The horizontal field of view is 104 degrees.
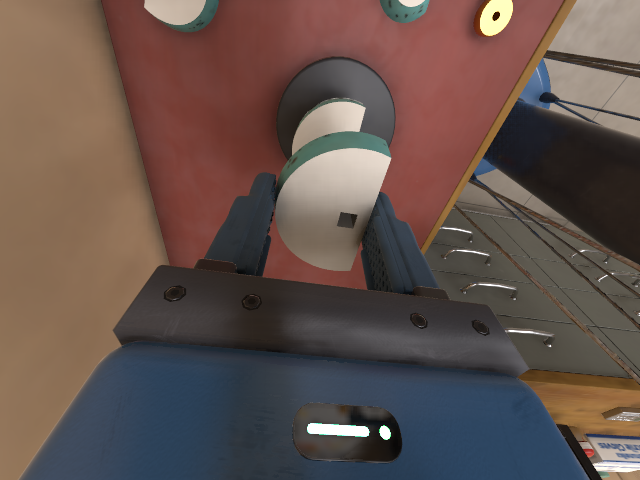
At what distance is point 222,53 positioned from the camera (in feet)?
0.850

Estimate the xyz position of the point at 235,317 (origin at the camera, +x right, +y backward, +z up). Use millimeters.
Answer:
(-19, -57, -18)

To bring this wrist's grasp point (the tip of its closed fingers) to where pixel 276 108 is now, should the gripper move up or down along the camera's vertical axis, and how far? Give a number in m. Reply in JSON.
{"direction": "up", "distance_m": 0.131}

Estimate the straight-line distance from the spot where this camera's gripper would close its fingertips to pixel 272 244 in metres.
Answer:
0.281

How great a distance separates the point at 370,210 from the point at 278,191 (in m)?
0.051

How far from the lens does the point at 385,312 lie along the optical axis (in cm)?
6.6

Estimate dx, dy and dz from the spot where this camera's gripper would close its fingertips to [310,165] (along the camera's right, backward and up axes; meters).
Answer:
(-0.005, 0.031, 0.014)

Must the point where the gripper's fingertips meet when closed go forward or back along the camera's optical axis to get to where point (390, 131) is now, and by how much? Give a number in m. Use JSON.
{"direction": "forward", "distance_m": 0.134}

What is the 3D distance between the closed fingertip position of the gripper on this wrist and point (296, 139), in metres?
0.095

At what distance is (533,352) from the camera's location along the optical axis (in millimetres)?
598

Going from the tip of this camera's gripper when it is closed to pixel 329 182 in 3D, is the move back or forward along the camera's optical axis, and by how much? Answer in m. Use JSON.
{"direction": "back", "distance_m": 0.025}

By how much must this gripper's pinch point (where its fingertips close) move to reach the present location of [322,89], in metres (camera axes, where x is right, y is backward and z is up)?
(0.002, -0.107, 0.133)

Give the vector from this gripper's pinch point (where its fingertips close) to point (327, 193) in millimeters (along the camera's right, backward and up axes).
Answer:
(4, 21, 2)

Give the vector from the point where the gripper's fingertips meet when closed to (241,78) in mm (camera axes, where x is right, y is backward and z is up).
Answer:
(-86, -121, 154)

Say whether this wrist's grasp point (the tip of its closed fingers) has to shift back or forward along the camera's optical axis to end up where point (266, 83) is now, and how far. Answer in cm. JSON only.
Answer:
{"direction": "forward", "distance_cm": 12.4}

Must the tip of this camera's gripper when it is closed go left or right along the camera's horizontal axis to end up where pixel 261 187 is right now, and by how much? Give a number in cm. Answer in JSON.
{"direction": "left", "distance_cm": 2.9}

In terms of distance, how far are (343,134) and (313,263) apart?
0.258 ft

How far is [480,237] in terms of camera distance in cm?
98.2

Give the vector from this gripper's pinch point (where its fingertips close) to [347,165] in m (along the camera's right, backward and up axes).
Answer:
(0.013, 0.031, 0.014)

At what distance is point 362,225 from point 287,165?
0.175ft
